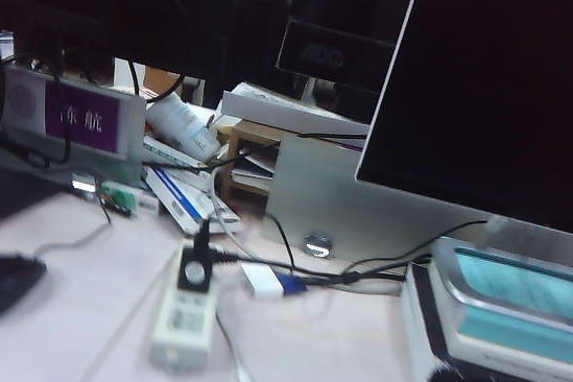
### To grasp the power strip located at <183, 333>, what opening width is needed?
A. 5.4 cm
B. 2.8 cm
A

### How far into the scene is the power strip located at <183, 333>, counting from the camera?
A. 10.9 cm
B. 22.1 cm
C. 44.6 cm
C

